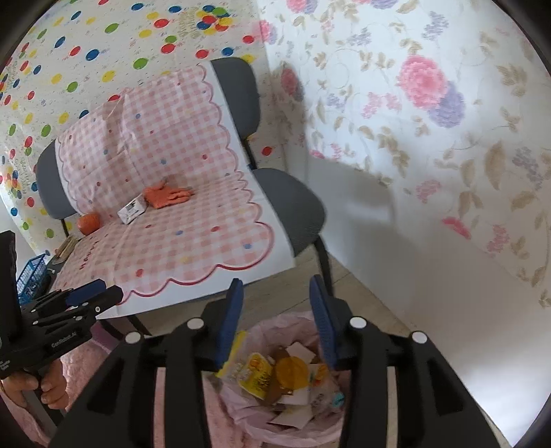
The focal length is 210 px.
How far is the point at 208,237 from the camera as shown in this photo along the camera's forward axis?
32.7 centimetres

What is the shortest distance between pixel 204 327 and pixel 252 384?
0.36 m

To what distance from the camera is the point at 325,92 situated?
1.622ft

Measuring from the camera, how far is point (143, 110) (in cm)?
42.3

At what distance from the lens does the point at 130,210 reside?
42.5cm

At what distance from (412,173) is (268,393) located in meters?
0.54

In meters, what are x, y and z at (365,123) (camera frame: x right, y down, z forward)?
(0.219, -0.262, 0.431)

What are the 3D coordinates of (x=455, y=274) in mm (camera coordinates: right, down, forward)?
(403, 94, 338)

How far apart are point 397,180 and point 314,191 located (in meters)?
0.40

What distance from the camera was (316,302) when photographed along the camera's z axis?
0.10 metres

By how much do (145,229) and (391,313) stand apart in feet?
2.51

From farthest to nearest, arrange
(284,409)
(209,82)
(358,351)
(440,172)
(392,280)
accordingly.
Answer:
1. (392,280)
2. (209,82)
3. (284,409)
4. (440,172)
5. (358,351)

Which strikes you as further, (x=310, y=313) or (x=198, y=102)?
(x=198, y=102)

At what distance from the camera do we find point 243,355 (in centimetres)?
34.7

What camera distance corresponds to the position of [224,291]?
0.28 meters

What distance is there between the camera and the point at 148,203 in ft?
1.57

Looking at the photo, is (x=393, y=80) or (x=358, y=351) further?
(x=393, y=80)
